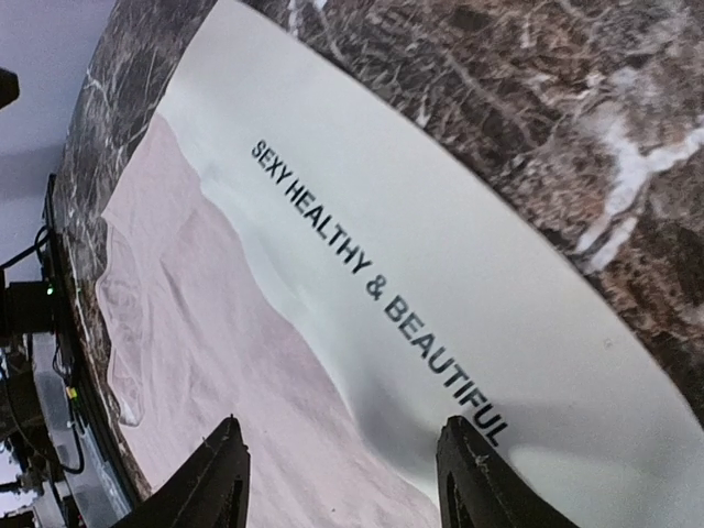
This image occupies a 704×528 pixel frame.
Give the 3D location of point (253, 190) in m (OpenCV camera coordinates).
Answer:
(-0.034, -0.028, 0.141)

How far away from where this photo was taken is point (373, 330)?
110mm

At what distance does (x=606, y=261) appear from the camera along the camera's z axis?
7.2 cm

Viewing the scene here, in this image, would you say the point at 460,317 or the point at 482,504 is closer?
the point at 482,504

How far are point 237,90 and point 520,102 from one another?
0.12 meters

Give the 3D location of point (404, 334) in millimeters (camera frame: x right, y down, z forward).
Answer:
(18, 20, 104)

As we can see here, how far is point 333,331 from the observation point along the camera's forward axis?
0.391 feet

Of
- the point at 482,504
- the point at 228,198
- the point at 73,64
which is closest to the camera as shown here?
the point at 482,504

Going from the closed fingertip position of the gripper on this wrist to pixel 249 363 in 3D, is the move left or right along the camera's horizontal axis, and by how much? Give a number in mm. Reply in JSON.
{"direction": "left", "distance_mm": 38}

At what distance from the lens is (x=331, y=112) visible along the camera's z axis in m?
0.12

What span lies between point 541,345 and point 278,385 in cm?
9.4

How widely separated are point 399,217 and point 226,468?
0.258 feet

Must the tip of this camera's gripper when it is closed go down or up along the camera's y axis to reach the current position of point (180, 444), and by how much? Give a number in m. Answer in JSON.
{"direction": "down", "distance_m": 0.053}

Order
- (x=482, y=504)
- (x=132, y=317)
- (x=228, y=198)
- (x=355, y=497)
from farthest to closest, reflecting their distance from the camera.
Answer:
1. (x=132, y=317)
2. (x=228, y=198)
3. (x=355, y=497)
4. (x=482, y=504)

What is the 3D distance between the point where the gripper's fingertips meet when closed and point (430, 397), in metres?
0.03

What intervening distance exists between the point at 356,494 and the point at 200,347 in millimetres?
98

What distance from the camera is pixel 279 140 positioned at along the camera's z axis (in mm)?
133

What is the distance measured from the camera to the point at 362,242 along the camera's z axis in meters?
0.11

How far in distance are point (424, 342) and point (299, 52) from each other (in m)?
0.11

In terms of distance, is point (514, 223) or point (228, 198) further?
point (228, 198)

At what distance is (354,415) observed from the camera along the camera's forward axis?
0.375ft

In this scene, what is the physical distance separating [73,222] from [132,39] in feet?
0.65

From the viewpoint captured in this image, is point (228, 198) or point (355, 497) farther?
point (228, 198)

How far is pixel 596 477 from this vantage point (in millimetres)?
70

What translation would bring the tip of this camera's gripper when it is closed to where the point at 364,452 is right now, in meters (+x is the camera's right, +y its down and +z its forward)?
(0.007, 0.009, 0.019)

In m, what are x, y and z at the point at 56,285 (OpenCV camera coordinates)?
(-0.333, 0.025, 0.353)

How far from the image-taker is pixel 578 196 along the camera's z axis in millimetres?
75
